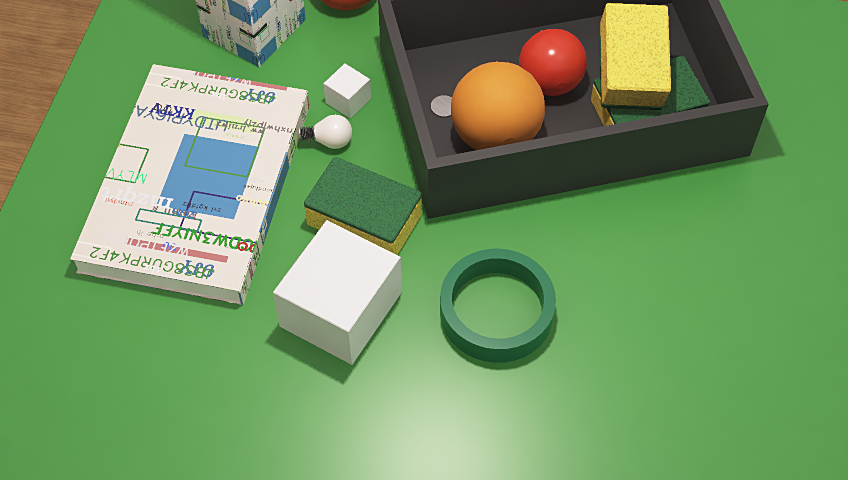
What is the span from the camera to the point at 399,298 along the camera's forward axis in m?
1.079

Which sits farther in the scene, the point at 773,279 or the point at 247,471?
the point at 773,279

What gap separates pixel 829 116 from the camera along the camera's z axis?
3.875 ft

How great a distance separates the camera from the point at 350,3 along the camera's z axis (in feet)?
4.002

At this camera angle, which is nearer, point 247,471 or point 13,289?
point 247,471

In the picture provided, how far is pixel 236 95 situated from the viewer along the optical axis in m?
1.166

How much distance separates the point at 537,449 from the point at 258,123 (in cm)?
38.8

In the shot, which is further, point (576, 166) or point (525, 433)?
point (576, 166)

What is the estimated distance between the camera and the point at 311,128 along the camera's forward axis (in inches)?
45.28

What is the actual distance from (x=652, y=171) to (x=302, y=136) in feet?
1.034

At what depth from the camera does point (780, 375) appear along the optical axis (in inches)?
40.92

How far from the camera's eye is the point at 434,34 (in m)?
1.211

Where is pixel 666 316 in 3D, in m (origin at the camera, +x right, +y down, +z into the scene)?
(0.203, 0.064, 1.069)

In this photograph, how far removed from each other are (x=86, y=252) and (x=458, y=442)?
1.156 ft

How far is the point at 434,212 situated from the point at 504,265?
0.082 m

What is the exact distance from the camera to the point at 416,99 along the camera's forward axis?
3.600ft

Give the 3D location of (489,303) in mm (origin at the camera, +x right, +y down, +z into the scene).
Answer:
(55, 54, 1076)
